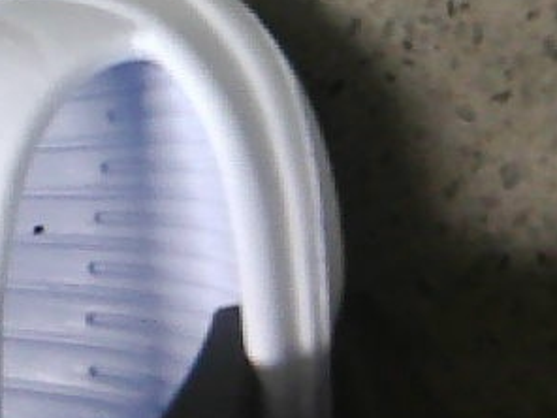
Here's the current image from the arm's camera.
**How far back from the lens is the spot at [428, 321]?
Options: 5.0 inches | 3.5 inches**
5.0 inches

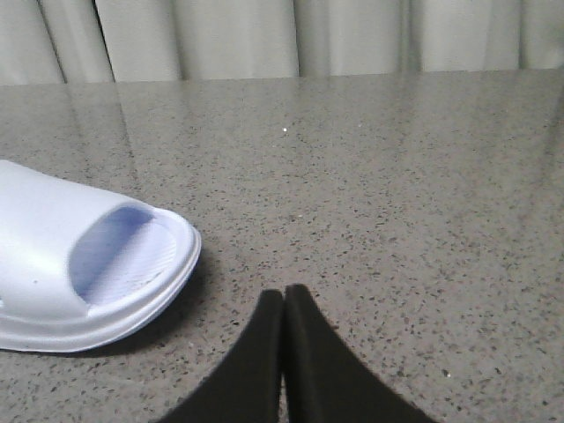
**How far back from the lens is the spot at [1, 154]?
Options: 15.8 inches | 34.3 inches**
15.8 inches

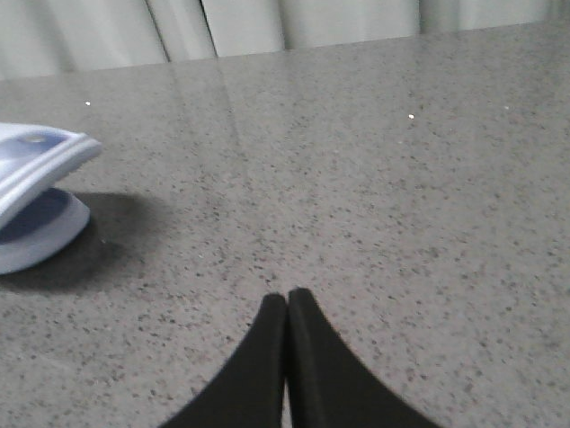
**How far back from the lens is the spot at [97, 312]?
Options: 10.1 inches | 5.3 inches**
10.1 inches

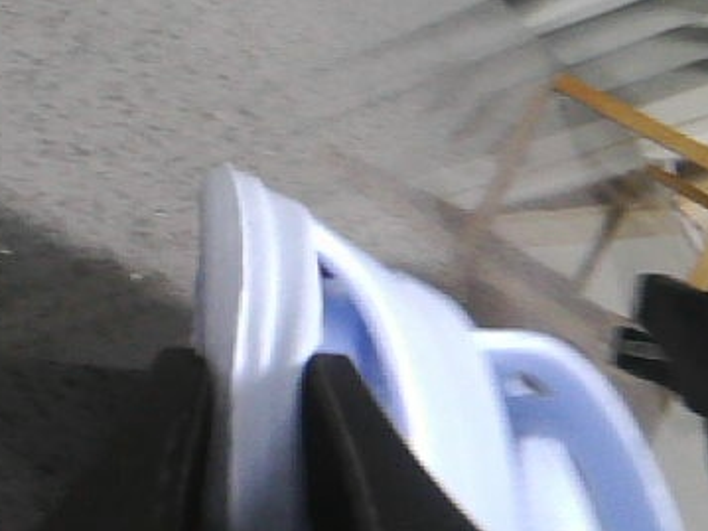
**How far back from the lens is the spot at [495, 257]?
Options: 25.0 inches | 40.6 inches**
25.0 inches

